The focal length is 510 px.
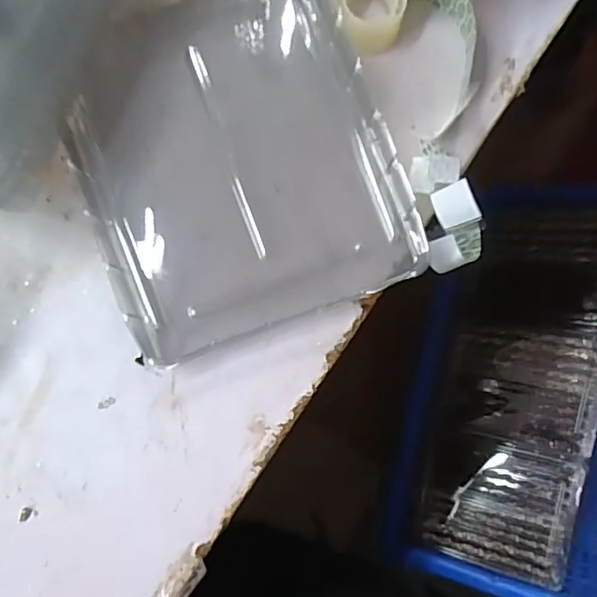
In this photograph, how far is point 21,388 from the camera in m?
0.260

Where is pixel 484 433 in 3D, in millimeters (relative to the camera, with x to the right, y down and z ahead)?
(222, 163, 584)

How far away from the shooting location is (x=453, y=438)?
1.953 feet

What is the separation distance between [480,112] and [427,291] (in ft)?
1.145

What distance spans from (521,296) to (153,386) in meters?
0.466

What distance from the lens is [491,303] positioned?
597 millimetres

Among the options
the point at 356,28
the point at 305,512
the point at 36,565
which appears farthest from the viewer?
the point at 305,512

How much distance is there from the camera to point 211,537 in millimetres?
242

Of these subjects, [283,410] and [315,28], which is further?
[315,28]

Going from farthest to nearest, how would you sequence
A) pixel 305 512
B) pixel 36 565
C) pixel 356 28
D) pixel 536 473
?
pixel 536 473 > pixel 305 512 > pixel 356 28 > pixel 36 565

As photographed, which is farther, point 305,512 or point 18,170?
point 305,512

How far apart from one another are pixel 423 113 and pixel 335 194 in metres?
0.065

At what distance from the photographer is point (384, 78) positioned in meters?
0.287

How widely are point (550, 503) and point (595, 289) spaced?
0.783 ft

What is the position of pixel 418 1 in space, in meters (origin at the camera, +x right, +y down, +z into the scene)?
(0.064, -0.151, 0.291)

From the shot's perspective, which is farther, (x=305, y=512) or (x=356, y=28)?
(x=305, y=512)

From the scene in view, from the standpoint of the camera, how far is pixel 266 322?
0.863 feet

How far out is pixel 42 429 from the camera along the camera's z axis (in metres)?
0.255

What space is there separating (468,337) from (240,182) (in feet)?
1.392

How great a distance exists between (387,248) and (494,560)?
448mm

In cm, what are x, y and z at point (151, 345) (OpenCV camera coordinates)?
(-7.3, 2.5, 25.7)

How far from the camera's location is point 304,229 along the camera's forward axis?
27.0 cm

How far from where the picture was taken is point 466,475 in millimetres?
578
